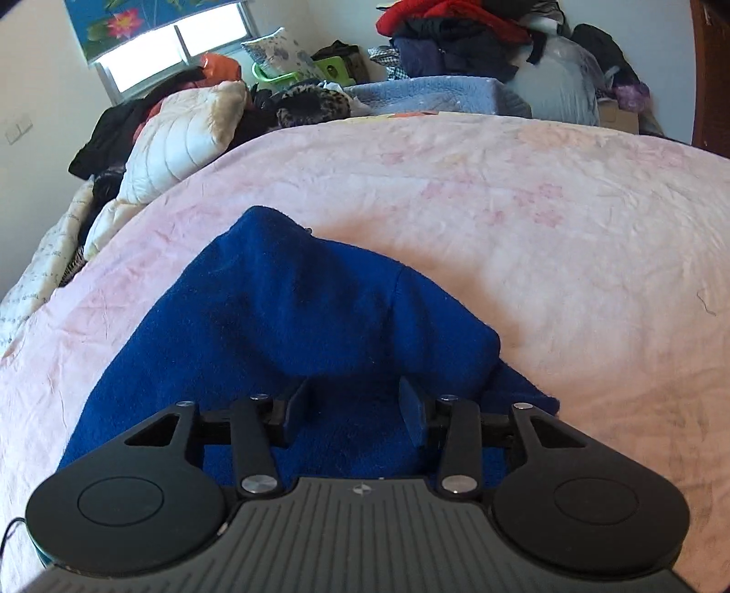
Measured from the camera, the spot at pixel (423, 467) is 11.0 centimetres away.
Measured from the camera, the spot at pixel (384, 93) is 66.6 centimetres away.
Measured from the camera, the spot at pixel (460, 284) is 20.1 centimetres away.
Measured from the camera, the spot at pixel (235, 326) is 17.0 centimetres away.
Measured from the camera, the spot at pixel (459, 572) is 3.6 centimetres away.
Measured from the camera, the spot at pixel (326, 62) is 184.5 centimetres away.
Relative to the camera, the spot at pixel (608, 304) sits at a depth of 15.7 centimetres.
